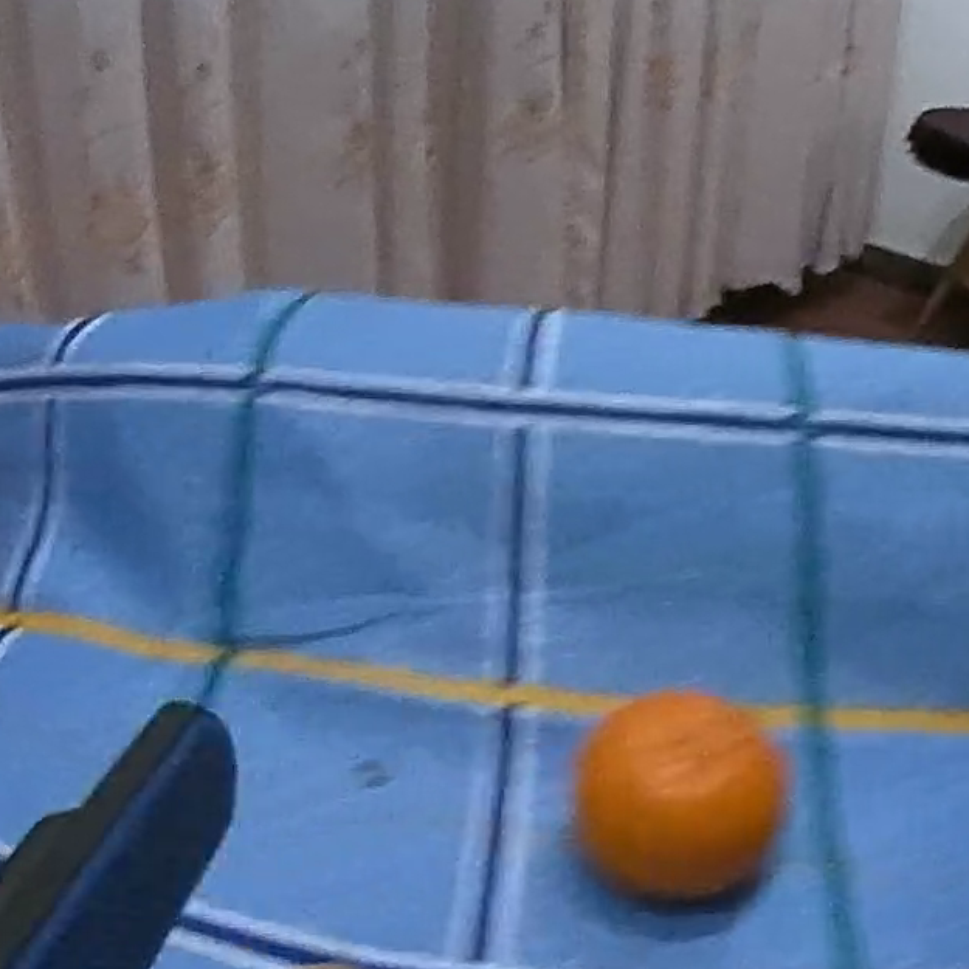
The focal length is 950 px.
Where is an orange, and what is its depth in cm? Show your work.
Position in the image: (679, 785)
Endpoints: (575, 796), (785, 796)
Apparent size = 785 - 575 = 210 px
Actual size: about 4.4 cm
Depth = focal length * actual size / apparent size = 950 * 4.4 / 210 = 19.9 cm
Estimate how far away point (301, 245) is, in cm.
109.5
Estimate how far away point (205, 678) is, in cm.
22.9
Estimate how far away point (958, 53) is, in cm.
220.6
